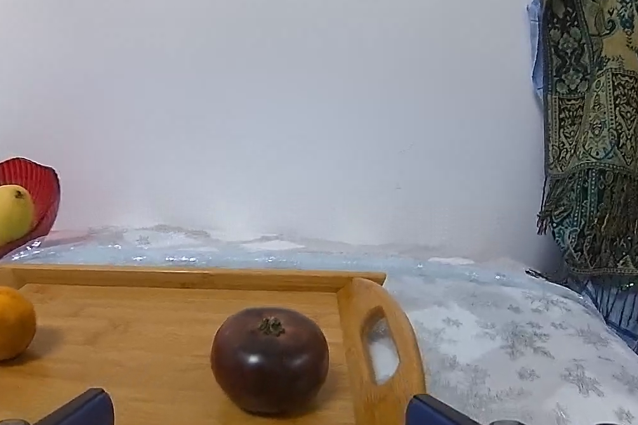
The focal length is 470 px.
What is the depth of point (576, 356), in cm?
31.9
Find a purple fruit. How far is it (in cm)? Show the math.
Location: (269, 361)
Edge pixels: (210, 361), (329, 361)
Span in the image = 329 − 210 = 119 px
True span ≈ 6.4 cm
Distance = focal length × true span ÷ span in the image = 470 × 6.4 ÷ 119 = 25.3 cm
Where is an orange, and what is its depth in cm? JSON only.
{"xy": [1, 323], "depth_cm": 27.4}
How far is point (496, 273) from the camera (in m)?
0.479
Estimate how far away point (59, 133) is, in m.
0.708
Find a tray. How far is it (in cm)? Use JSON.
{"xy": [153, 383], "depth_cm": 28.0}
